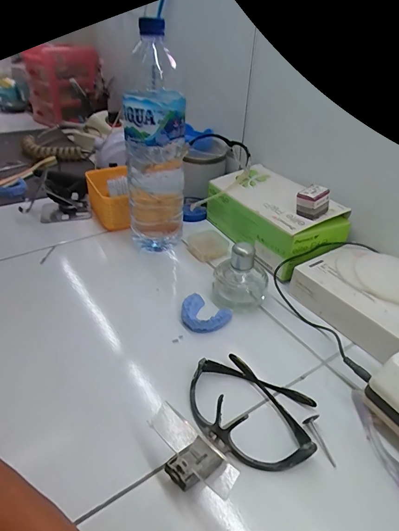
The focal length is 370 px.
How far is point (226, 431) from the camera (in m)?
0.340
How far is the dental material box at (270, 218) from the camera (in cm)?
61.1
